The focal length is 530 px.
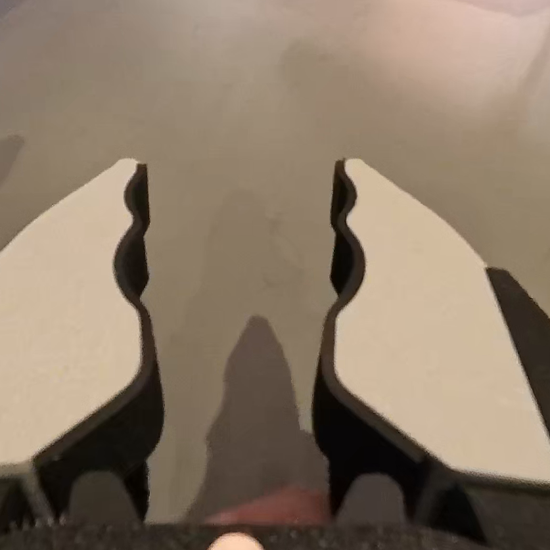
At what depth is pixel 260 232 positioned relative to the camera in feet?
0.72

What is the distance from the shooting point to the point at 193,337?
197mm

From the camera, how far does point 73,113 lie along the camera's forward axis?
25.8 cm

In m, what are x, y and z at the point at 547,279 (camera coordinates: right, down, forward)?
(0.099, -0.001, 0.204)

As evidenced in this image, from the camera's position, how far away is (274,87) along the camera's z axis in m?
0.26

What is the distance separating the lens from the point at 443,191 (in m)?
0.23

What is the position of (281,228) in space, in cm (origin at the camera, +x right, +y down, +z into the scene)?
(0.2, -2.2, 21.9)

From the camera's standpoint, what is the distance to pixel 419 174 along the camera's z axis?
23.0 centimetres

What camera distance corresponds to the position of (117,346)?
0.253 feet

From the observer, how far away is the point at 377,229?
10.1 cm

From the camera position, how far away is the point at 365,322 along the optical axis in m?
0.08
